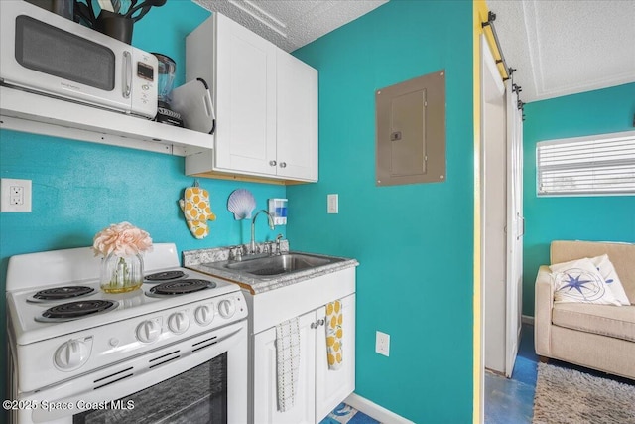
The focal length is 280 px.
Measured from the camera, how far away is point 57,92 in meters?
0.93

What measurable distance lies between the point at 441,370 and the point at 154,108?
186cm

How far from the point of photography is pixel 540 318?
228 cm

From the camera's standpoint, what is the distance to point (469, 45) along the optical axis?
1379 mm

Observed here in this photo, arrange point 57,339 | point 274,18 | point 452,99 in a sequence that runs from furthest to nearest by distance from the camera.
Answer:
point 274,18 > point 452,99 > point 57,339

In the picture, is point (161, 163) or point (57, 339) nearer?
point (57, 339)

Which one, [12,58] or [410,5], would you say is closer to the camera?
[12,58]

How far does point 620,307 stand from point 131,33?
362 centimetres

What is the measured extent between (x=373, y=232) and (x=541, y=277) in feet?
6.02

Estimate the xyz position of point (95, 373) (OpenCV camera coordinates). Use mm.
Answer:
(-621, 453, 771)

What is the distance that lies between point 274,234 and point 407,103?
129 centimetres

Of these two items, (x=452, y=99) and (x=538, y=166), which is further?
(x=538, y=166)

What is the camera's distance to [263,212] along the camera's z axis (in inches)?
79.9

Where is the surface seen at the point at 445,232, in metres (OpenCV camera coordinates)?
(0.68, 0.11, 1.45)

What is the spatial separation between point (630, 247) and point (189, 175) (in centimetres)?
363

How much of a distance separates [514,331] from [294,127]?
2439 mm

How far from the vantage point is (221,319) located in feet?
3.51

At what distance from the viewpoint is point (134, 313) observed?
880mm

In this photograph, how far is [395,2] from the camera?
1624 mm

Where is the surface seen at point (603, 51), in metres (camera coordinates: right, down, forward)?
(2.20, -1.23, 2.12)

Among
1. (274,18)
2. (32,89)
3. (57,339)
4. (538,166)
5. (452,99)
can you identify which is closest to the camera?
(57,339)

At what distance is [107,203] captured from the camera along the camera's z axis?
52.1 inches

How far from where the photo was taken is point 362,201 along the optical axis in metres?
1.78
